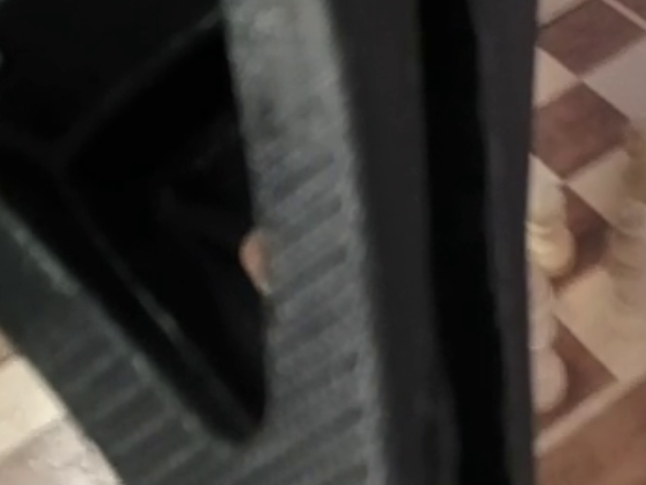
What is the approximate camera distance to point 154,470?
2.87 inches

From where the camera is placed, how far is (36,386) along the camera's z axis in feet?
0.90

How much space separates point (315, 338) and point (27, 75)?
0.04m

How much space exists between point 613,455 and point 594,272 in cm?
5.3

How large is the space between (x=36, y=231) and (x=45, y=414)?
199mm

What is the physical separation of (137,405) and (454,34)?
4.2 centimetres

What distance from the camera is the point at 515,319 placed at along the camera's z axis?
84mm

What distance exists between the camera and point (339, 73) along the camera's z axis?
0.07m

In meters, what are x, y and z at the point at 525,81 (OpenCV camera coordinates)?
(0.021, -0.017, 0.099)

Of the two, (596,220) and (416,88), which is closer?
(416,88)

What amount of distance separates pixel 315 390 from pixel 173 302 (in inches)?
1.22

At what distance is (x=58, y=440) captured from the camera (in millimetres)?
261

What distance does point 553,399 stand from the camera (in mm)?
228

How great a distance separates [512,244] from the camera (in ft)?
0.28

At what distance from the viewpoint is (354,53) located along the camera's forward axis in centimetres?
6.7

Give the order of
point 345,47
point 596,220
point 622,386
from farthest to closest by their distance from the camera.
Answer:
1. point 596,220
2. point 622,386
3. point 345,47

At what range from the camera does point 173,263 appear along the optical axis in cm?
10.3

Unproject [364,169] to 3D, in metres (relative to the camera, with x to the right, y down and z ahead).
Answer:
(0.003, -0.005, 0.066)

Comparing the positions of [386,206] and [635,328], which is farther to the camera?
[635,328]

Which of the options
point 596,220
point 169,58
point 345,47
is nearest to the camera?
point 345,47

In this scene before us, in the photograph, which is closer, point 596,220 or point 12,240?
point 12,240

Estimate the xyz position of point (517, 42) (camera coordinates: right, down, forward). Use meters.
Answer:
(0.020, -0.021, 0.099)
